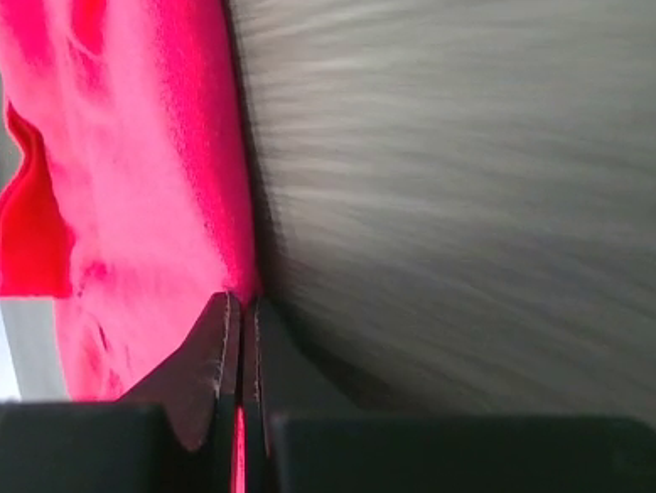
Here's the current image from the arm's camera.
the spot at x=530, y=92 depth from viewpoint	8.0 centimeters
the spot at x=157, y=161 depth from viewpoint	15.3 centimeters
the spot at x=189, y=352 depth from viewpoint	10.3 centimeters
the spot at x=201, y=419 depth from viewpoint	7.7 centimeters
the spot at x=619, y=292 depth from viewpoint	7.7 centimeters
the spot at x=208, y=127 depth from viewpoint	13.4 centimeters
